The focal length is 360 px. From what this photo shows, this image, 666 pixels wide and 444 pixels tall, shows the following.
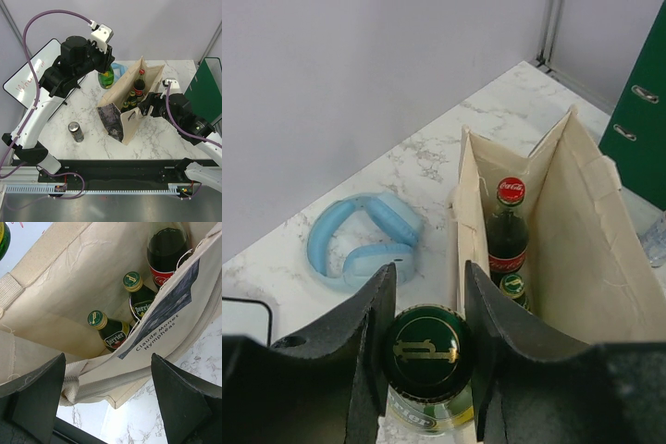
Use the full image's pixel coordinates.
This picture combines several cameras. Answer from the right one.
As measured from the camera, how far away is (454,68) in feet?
2.38

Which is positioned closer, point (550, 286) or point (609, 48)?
point (550, 286)

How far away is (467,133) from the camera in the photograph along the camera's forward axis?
14.80 inches

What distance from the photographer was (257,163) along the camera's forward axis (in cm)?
57.0

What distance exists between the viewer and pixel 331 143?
64.6cm

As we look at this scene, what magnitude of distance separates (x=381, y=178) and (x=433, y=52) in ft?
0.84

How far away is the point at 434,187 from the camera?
2.338ft

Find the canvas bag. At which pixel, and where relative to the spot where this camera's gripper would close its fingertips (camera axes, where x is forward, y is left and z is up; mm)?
(595,249), offset (220, -158, -9)

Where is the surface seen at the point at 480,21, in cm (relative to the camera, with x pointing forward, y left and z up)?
(68.3, -6.9, 38.0)

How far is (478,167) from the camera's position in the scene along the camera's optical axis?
39.3 centimetres

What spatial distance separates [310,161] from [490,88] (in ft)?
1.44

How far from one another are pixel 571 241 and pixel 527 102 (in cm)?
48.2

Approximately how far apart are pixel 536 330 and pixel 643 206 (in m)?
0.67

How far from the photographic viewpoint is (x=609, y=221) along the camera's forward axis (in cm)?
34.8

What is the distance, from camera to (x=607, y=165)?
1.157ft

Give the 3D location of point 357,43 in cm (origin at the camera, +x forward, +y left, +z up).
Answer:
(54.4, 13.1, 27.1)

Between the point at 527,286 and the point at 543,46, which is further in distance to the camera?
the point at 543,46

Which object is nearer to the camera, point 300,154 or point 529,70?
point 300,154
